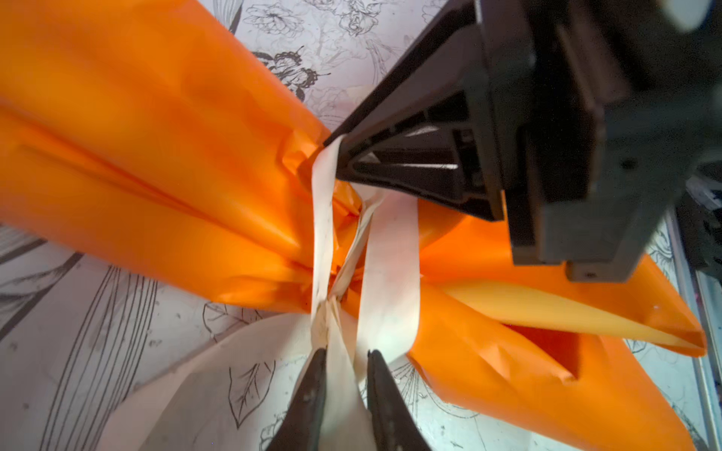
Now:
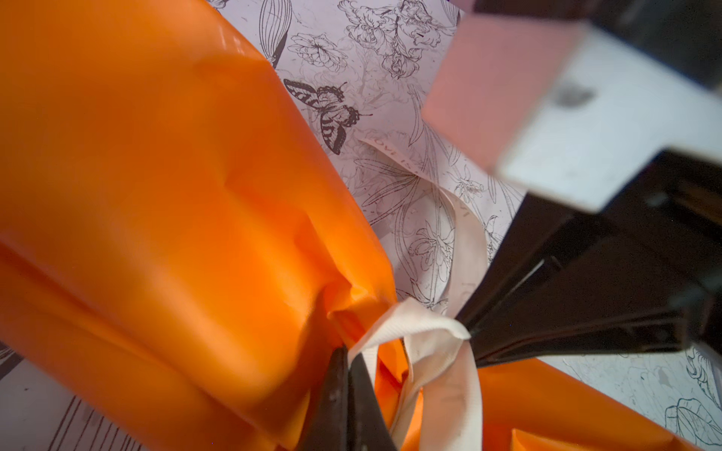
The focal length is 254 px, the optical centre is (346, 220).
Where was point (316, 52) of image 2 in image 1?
[272, 21]
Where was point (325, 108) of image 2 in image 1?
[283, 73]
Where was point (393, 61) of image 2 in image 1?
[351, 19]
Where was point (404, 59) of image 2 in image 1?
[362, 15]
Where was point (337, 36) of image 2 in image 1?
[292, 3]
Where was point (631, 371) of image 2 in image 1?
hidden
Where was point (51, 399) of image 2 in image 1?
[62, 334]
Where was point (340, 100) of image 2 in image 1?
[297, 64]
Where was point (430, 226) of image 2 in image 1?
hidden
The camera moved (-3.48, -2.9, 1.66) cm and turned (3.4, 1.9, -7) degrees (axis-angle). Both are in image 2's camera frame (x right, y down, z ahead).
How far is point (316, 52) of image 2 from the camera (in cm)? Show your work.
Match in image 1: (272, 21)
Lens distortion: small, but non-square pixels can throw off triangulation
Depth ≈ 27.5 cm
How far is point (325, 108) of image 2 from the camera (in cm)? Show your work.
Match in image 1: (283, 73)
Lens distortion: small, but non-square pixels can throw off triangulation
Depth ≈ 24.1 cm
